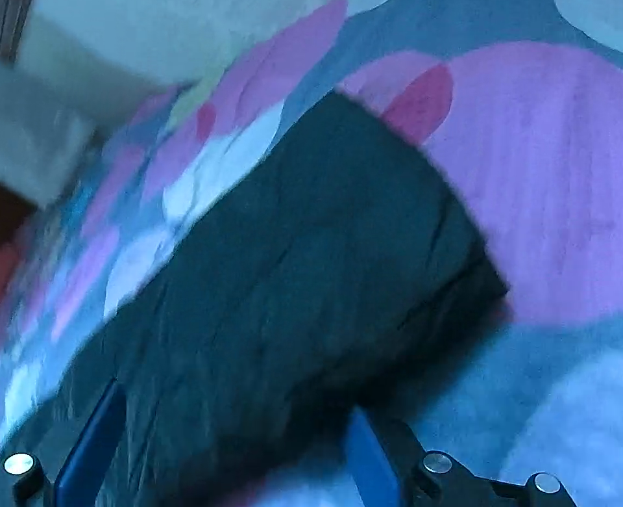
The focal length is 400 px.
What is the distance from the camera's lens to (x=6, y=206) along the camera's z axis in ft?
4.346

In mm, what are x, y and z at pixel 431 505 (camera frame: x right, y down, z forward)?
(25, 46, 62)

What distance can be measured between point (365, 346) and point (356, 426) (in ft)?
0.064

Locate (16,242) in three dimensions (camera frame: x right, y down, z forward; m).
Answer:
(-1.006, -0.060, 1.105)

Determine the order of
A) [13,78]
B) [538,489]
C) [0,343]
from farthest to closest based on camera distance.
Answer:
1. [0,343]
2. [13,78]
3. [538,489]

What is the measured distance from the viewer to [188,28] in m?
0.355

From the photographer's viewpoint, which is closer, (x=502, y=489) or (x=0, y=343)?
(x=502, y=489)

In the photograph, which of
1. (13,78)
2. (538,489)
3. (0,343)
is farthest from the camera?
(0,343)

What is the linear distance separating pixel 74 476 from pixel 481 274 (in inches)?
4.07

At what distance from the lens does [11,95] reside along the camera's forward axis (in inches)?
16.09

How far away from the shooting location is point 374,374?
0.311ft

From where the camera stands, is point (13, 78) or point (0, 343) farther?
point (0, 343)

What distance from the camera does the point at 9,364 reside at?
0.370m

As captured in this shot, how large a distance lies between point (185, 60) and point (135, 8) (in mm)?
85

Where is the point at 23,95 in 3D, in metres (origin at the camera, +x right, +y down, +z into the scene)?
(-0.386, -0.235, 0.420)

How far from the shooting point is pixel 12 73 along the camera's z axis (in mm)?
413

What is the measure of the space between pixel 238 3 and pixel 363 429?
366 millimetres

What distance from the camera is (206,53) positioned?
381 millimetres

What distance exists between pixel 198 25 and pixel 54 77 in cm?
30.1

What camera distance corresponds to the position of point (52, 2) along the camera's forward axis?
34.4 cm

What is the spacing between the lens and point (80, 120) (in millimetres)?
479

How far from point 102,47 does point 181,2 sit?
0.490ft
